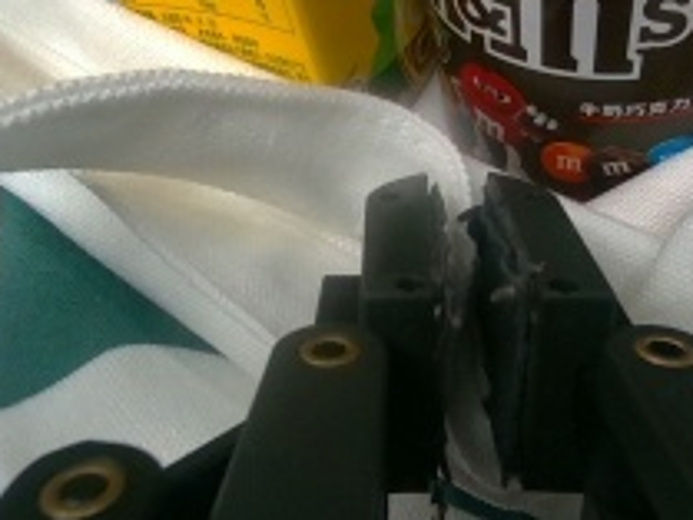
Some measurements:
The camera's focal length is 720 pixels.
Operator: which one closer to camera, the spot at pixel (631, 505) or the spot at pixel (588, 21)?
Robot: spot at pixel (631, 505)
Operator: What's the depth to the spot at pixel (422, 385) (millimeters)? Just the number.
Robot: 78
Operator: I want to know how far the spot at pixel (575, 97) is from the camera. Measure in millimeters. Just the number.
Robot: 109
